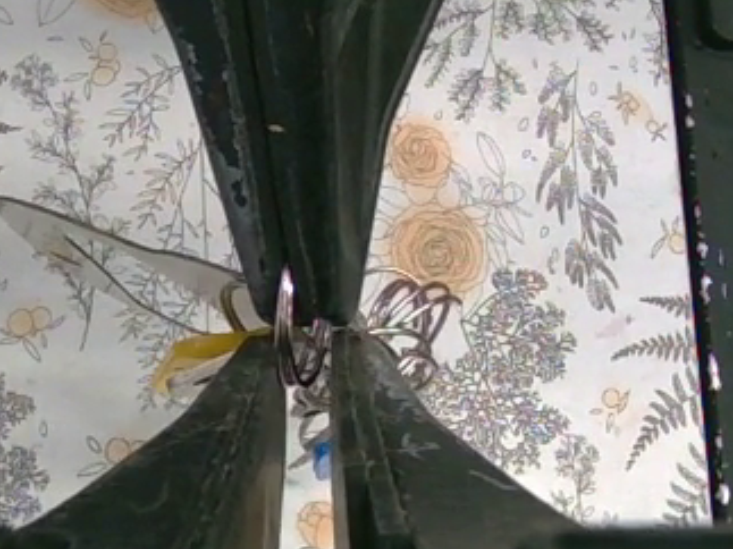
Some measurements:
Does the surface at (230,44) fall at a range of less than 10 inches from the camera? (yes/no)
yes

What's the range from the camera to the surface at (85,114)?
387 millimeters

